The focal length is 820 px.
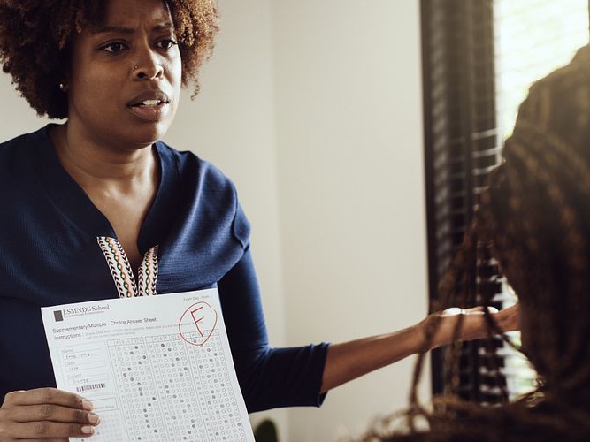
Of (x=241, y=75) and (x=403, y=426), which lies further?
(x=241, y=75)

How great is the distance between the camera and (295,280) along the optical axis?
3073 millimetres

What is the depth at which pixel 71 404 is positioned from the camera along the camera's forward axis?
3.51ft

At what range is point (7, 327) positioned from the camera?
1.27 m

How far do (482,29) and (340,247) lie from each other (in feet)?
2.86

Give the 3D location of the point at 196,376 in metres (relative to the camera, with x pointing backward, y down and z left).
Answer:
(-1.19, 0.23, 0.14)

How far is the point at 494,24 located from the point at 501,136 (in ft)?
1.08

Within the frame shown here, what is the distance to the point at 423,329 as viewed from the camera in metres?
1.36

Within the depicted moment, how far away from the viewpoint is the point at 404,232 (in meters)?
2.57

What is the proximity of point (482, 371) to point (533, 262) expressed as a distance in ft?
5.93

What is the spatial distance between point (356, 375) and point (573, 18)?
1237 mm

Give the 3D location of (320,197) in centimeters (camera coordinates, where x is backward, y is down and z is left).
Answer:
(-294, -8, -9)

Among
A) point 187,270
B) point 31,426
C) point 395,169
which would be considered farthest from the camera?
point 395,169

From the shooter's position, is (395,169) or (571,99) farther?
(395,169)

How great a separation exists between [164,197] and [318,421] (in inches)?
69.0

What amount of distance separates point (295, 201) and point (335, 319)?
0.48 m

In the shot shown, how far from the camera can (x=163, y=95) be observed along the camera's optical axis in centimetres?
135

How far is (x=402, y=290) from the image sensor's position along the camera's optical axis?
8.47 feet

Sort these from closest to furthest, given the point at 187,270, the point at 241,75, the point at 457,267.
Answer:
the point at 457,267 < the point at 187,270 < the point at 241,75

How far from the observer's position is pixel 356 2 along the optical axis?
8.96 ft

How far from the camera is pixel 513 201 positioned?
2.05 ft

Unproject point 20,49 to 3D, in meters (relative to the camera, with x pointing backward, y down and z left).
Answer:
(-1.47, -0.31, 0.49)

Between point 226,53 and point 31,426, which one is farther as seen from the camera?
point 226,53
